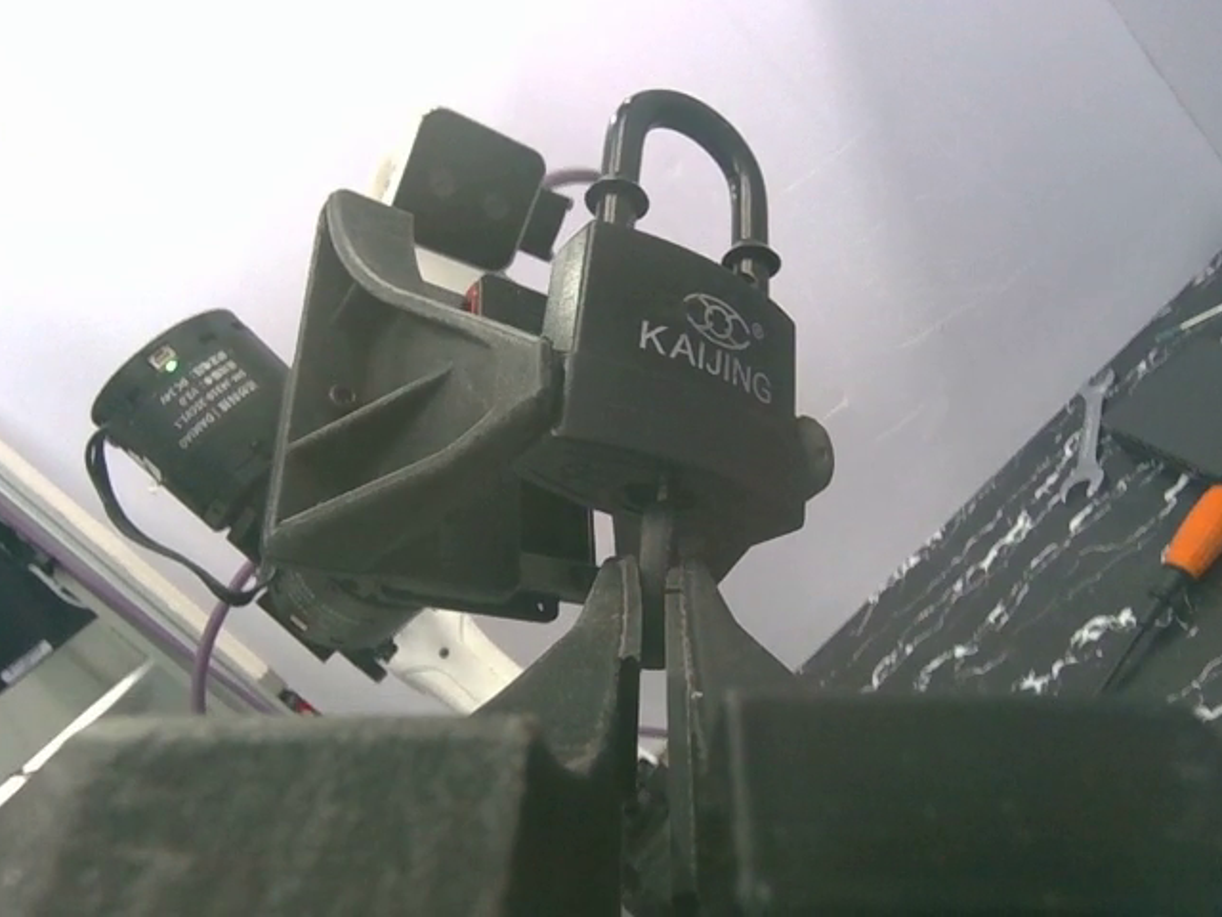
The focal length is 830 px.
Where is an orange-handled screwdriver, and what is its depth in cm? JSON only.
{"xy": [1207, 530], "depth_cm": 49.4}
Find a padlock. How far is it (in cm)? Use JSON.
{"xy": [667, 329], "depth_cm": 14.8}
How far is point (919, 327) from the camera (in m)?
0.81
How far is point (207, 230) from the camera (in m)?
0.69
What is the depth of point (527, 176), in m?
0.27
